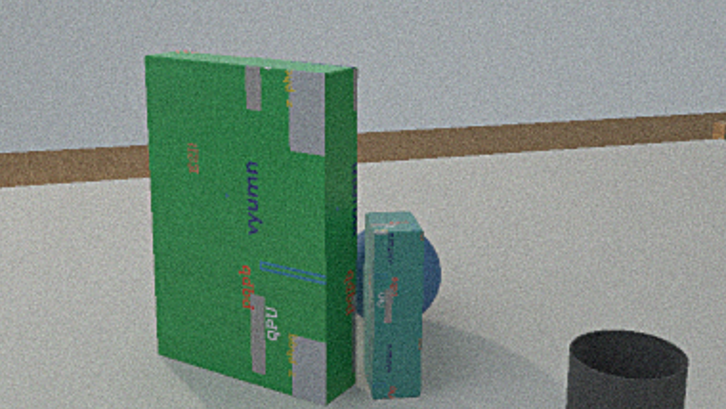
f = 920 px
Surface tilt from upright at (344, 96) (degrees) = 0
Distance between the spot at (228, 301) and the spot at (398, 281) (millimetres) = 100
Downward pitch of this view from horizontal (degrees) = 16
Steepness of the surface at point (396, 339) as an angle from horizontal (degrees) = 90
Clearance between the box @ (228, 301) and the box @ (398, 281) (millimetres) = 7
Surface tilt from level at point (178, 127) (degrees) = 90
